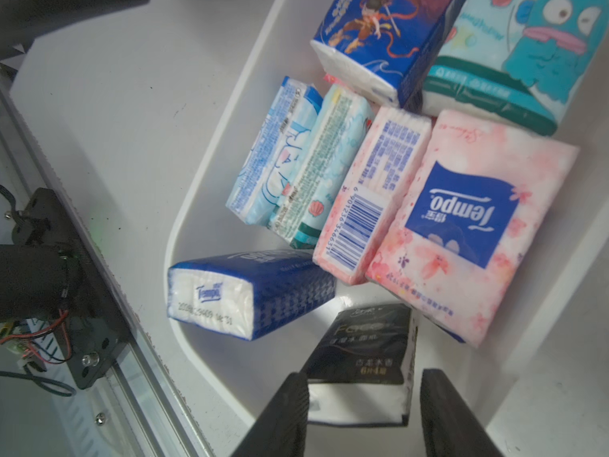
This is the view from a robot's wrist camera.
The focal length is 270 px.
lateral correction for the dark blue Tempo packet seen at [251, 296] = Left 3.8 cm
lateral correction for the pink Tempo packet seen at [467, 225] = Right
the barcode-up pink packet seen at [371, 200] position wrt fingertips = Right 0.9 cm; up 4.5 cm; forward 4.4 cm
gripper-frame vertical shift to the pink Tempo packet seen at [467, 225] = Up 4.4 cm
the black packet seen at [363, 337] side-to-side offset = Right 0.6 cm
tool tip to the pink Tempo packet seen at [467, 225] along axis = 2.4 cm
